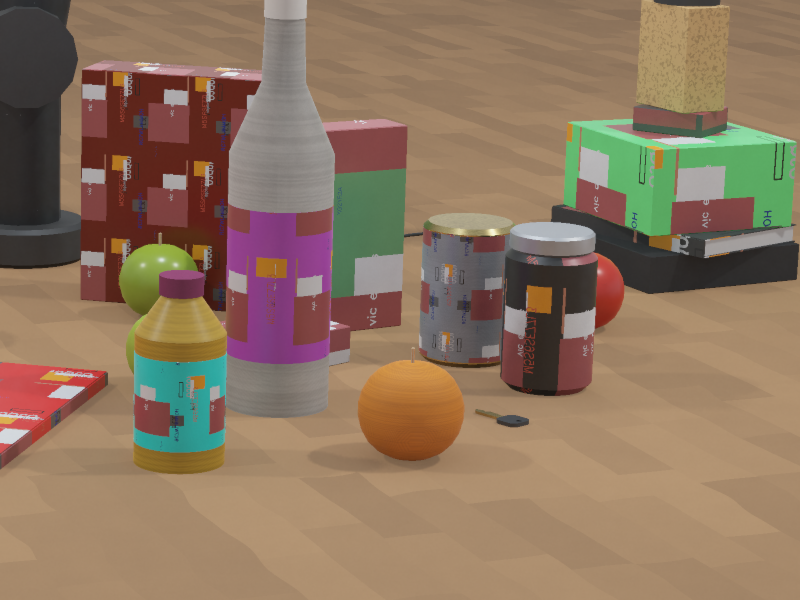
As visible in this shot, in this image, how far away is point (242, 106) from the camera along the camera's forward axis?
85.33 inches

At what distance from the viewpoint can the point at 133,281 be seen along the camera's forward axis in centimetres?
214.9

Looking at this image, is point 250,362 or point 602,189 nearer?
point 250,362

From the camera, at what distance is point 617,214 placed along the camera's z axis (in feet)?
7.778

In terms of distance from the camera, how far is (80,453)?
178.9 cm

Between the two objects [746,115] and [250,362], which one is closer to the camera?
[250,362]

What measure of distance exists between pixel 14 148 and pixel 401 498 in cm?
76.1

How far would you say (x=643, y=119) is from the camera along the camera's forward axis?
2.395 metres

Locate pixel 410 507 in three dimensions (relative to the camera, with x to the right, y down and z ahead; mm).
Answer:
(7, 134, 1696)

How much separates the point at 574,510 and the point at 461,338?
0.364 m

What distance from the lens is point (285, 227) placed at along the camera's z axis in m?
1.862

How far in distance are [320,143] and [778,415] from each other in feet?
1.301

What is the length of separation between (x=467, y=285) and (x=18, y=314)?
1.293ft

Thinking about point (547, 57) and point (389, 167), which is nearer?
point (389, 167)

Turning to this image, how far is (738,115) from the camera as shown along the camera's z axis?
3358 millimetres

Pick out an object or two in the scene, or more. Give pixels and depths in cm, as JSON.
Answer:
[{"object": "key", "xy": [506, 419], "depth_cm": 189.8}, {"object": "bottle", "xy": [180, 380], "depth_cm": 173.5}]

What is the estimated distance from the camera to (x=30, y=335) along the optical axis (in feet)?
6.911

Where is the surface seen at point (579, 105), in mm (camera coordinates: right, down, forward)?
(231, -251, 3396)
